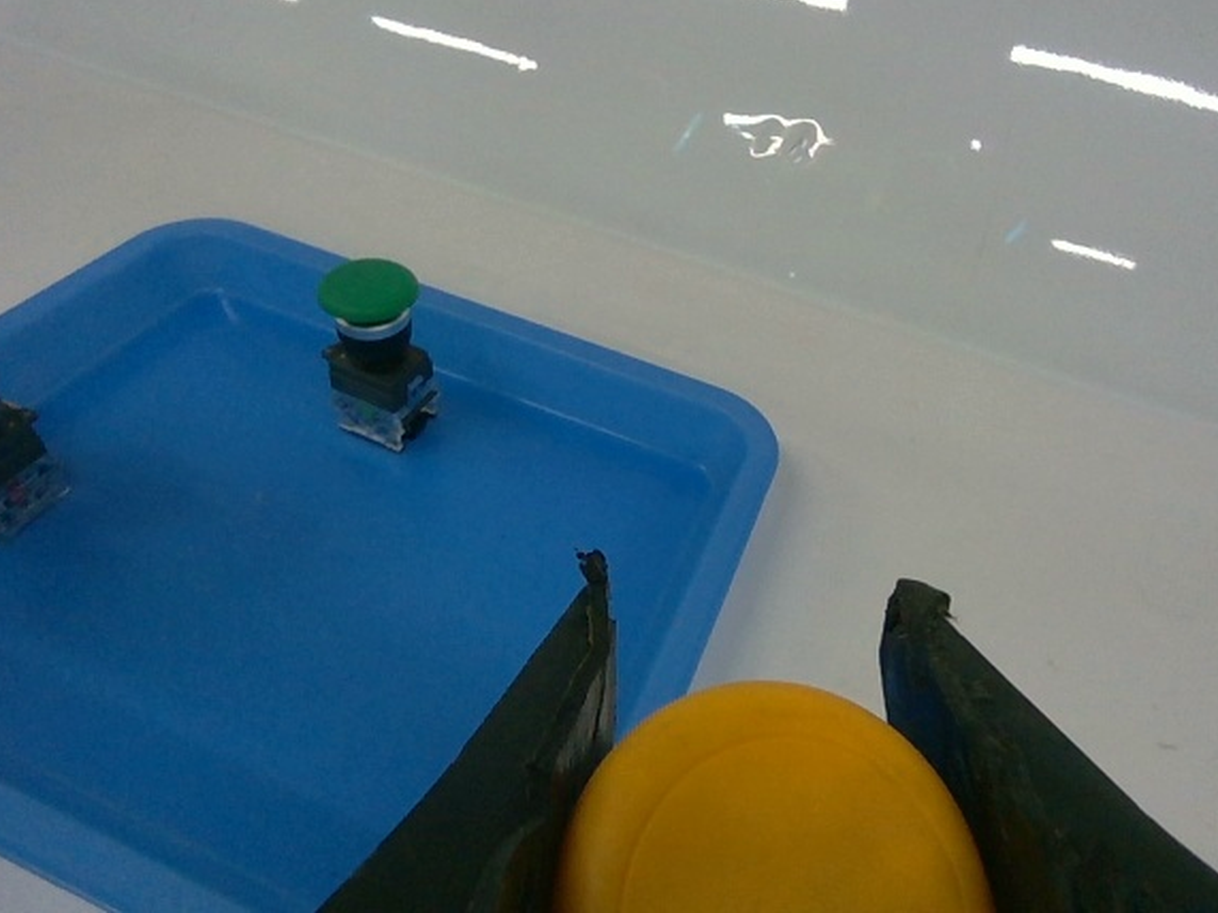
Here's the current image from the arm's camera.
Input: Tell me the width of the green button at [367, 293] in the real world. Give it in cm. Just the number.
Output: 3.7
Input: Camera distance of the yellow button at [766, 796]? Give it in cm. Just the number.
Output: 6.9
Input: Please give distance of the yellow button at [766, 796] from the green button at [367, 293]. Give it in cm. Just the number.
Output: 29.4
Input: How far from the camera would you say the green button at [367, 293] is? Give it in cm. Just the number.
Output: 32.5
